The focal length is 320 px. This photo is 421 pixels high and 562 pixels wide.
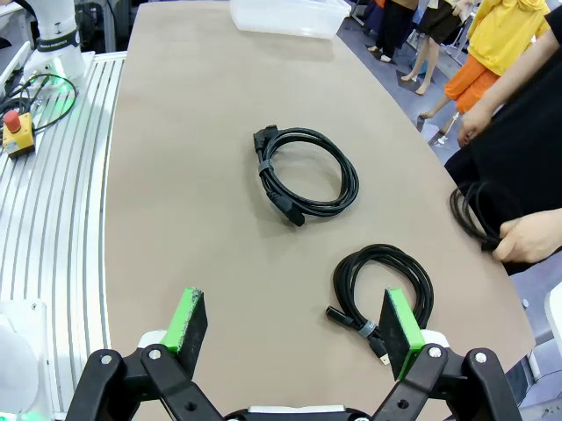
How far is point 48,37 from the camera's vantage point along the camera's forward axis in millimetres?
571

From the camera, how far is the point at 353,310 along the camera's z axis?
1.135 ft

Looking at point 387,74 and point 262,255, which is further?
point 387,74

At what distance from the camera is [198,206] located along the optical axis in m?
0.40

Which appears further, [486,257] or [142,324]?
[486,257]

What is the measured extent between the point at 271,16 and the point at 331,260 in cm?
65.4

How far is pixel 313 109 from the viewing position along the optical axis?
0.58 metres

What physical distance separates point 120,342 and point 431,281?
0.40 meters

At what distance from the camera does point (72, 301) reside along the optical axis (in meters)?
0.42

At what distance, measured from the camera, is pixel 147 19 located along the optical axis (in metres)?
0.71

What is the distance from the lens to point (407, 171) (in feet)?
1.77

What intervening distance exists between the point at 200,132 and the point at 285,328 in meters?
0.32

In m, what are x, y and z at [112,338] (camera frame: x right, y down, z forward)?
(-0.177, 0.126, 0.283)

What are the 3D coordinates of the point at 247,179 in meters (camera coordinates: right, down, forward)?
(-0.049, -0.056, 0.445)

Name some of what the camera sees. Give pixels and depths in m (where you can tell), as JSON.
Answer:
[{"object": "red emergency button", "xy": [11, 117]}, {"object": "chunky plug", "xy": [288, 209], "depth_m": 0.388}]

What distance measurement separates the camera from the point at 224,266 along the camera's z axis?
362mm

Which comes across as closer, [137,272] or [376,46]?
[137,272]

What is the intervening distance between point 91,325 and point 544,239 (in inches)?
28.29
